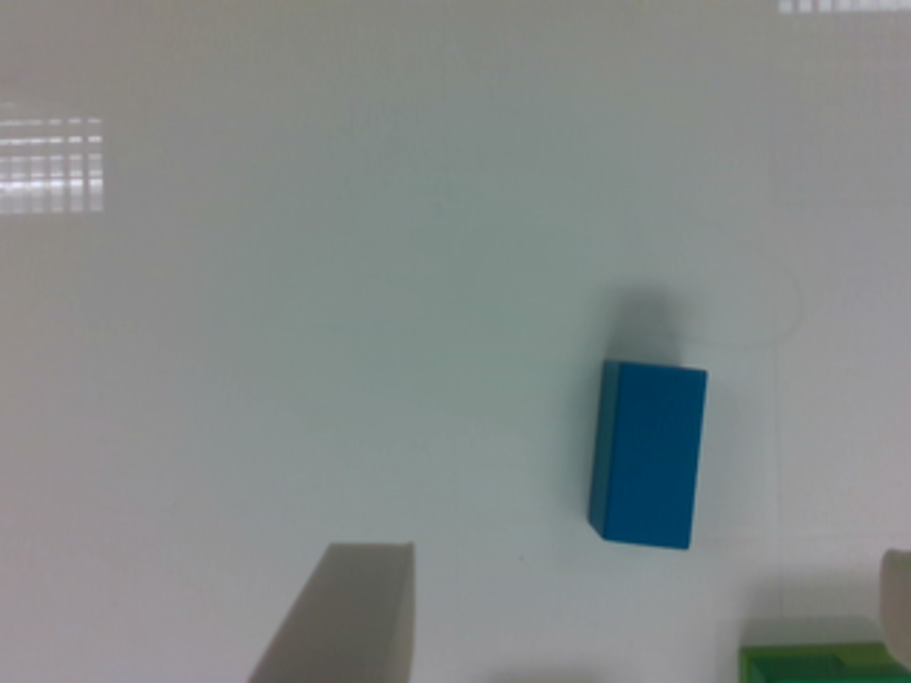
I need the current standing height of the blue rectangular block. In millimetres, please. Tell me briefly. As it sits, the blue rectangular block is 26 mm tall.
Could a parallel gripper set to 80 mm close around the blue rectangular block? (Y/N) Y
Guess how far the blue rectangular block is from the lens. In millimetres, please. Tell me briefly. Measured from the camera, the blue rectangular block is 292 mm away.
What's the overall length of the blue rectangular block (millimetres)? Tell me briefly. The length of the blue rectangular block is about 59 mm.
